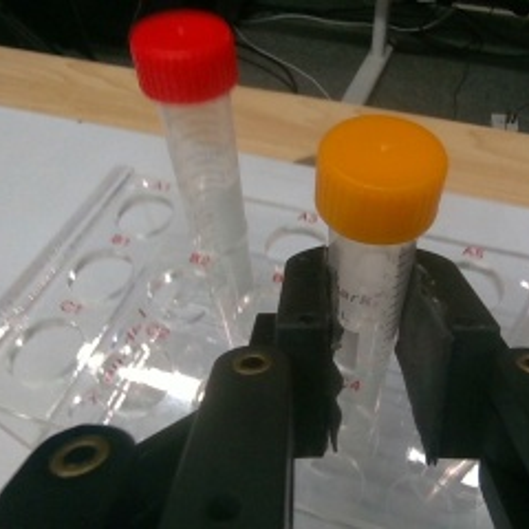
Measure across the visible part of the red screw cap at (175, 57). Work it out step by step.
True size ≈ 2.0 cm
Opposite edges: (135, 64), (233, 49)
Size in pixels = √((233 - 135)² + (64 - 49)²) = 99 px
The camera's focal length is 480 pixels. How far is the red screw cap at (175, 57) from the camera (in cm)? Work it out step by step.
Distance from the camera = focal length × true size / size in pixels = 480 × 2.0 / 99 = 9.7 cm
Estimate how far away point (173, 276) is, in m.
0.131
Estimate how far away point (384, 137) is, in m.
0.063
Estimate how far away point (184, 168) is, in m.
0.117
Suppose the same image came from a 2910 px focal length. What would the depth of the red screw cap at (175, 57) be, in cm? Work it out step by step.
Distance from the camera = focal length × true size / size in pixels = 2910 × 2.0 / 99 = 58.8 cm
